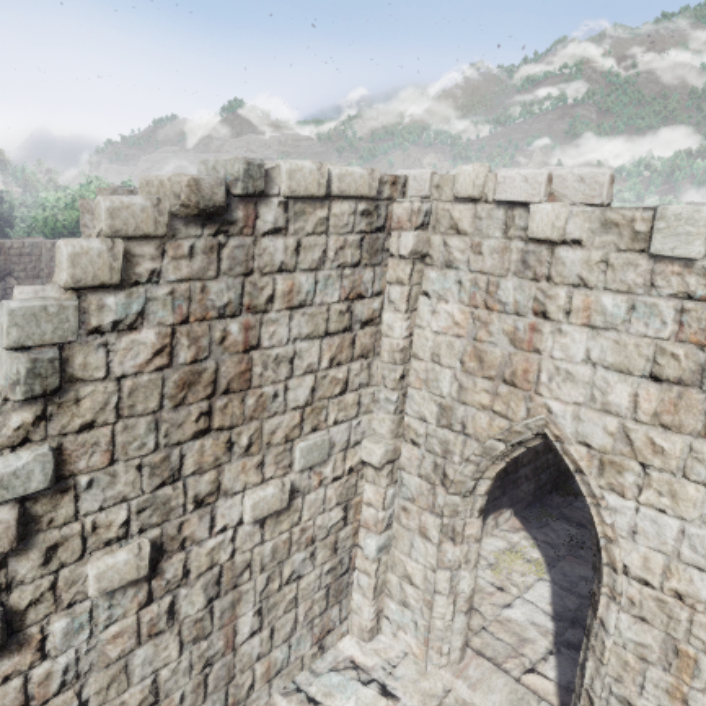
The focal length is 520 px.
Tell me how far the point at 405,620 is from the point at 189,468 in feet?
14.5

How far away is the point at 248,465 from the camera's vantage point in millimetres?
6065

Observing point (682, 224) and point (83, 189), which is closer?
point (682, 224)

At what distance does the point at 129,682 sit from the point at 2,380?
11.3 feet

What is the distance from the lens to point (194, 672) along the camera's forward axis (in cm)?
621

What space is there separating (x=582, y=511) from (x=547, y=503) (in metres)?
0.78

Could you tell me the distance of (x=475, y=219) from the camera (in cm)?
625

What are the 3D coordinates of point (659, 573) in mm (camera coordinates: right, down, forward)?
(3059, 2172, 5476)

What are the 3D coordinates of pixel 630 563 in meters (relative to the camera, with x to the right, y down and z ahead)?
(2.87, 2.16, 5.67)

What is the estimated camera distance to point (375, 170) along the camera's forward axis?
6253 millimetres

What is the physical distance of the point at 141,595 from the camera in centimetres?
545

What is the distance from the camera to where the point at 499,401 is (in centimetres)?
634

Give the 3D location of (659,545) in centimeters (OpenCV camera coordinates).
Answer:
(304, 188, 542)

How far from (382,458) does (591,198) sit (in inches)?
164

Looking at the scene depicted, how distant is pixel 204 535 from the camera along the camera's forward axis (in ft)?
19.3

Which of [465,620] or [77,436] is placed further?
[465,620]

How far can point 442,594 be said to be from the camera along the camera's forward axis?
7396mm

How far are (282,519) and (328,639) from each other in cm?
256

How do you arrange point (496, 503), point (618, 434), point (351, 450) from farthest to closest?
point (496, 503) → point (351, 450) → point (618, 434)

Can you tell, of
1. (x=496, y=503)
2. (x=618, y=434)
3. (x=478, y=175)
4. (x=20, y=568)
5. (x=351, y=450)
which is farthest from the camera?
(x=496, y=503)

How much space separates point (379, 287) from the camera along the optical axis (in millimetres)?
6866

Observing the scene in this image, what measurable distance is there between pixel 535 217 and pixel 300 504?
14.8 feet

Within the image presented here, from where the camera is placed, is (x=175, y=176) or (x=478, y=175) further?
(x=478, y=175)
